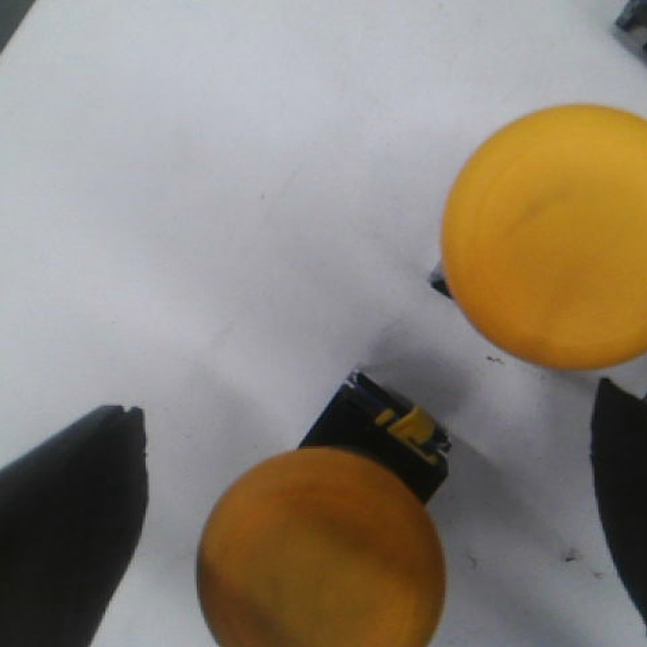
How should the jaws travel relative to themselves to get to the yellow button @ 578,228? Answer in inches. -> right 1.2 inches; up 1.9 inches; back 0.2 inches
